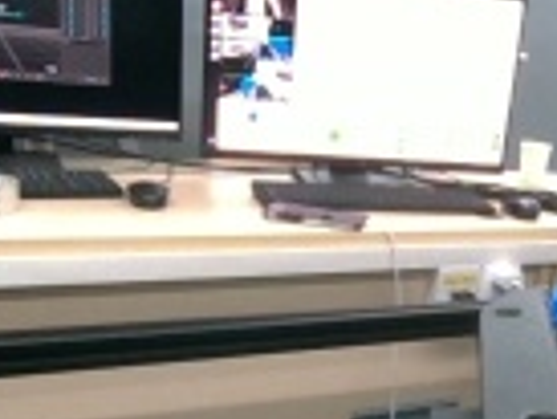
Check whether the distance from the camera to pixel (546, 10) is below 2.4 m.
no

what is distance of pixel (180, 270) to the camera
about 1.31 m

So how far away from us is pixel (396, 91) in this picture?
about 1.76 m

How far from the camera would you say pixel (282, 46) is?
about 1.69 m

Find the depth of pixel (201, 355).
about 1.02 m

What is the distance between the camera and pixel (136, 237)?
about 1.32 m

